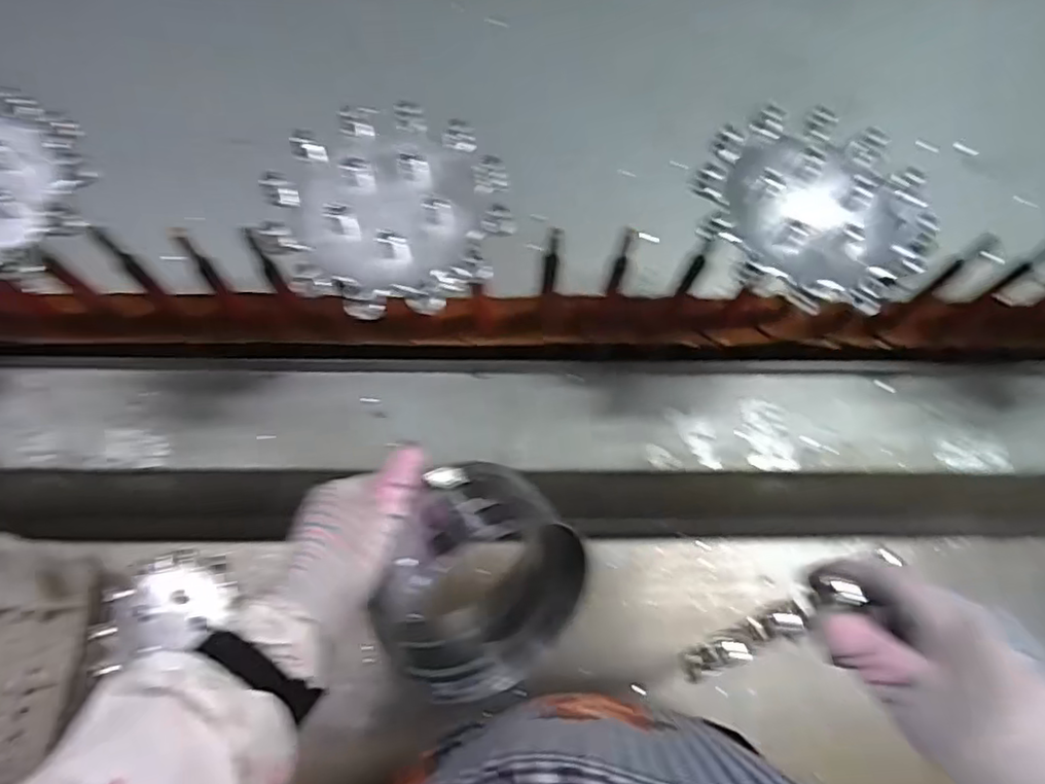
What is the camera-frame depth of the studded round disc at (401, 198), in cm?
40.4
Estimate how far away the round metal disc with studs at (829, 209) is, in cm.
41.5
